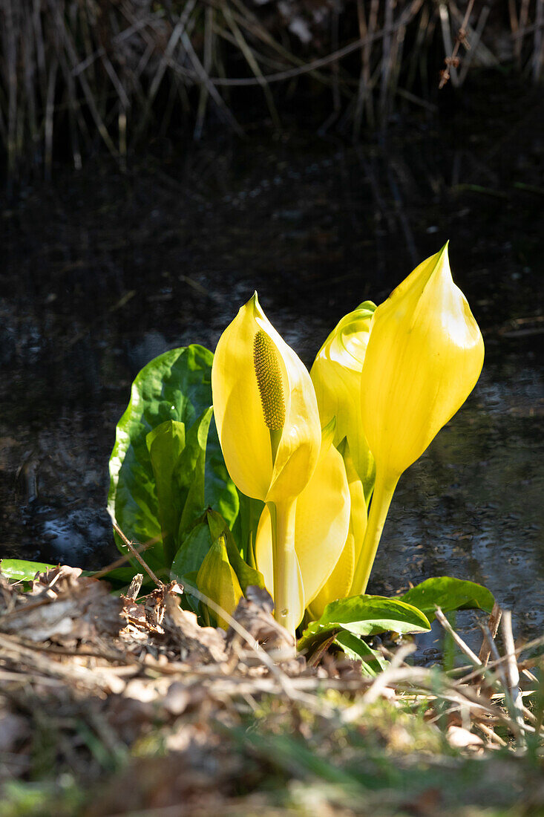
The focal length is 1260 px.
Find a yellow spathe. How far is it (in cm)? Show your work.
Pixel: (413, 382)
Edge pixels: (357, 593), (445, 246)
Size in pixels = sqrt((445 - 357)^2 + (593 - 246)^2) = 358 px
Actual size: about 24.0 cm
Distance = focal length * actual size / size in pixels = 1260 * 24.0 / 358 = 84.5 cm
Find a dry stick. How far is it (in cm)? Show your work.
Pixel: (512, 668)
Edge pixels: (505, 610), (520, 729)
Size in pixels = sqrt((520 - 505)^2 + (729 - 610)^2) = 120 px
Actual size: about 7.6 cm
Distance = focal length * actual size / size in pixels = 1260 * 7.6 / 120 = 79.8 cm
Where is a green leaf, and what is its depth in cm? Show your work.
Pixel: (130, 451)
Edge pixels: (148, 564), (181, 348)
Size in pixels = sqrt((181 - 148)^2 + (564 - 348)^2) = 219 px
Actual size: about 17.3 cm
Distance = focal length * actual size / size in pixels = 1260 * 17.3 / 219 = 99.5 cm
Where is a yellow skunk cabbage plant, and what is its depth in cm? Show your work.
Pixel: (297, 458)
Edge pixels: (18, 577), (468, 307)
Size in pixels = sqrt((468 - 18)^2 + (577 - 307)^2) = 525 px
Actual size: about 36.8 cm
Distance = focal length * actual size / size in pixels = 1260 * 36.8 / 525 = 88.3 cm
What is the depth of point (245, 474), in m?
0.858
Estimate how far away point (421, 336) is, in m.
0.832
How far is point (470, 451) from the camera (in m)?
1.160
